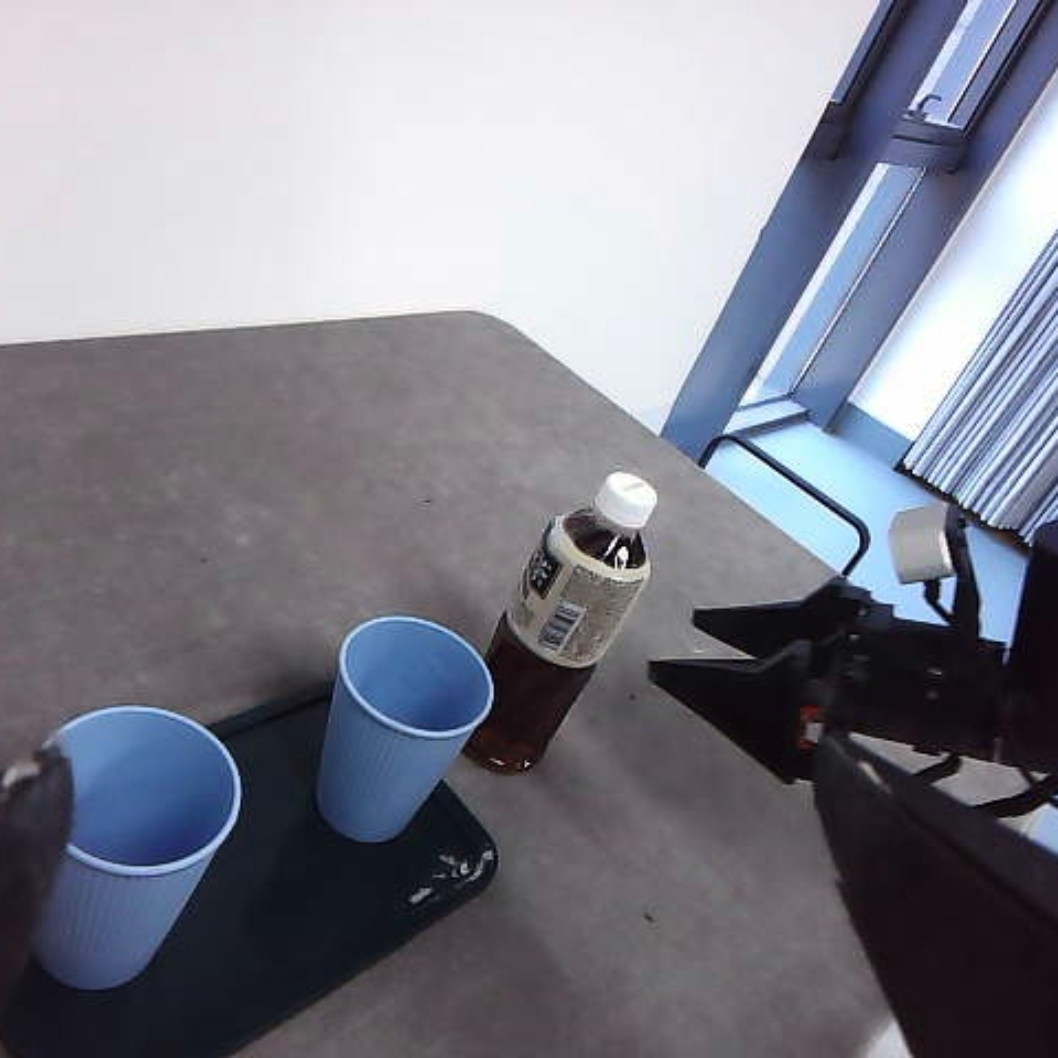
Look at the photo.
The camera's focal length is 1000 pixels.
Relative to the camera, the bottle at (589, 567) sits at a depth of 55 cm.
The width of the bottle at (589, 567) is 6 cm.
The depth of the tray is 52 cm.
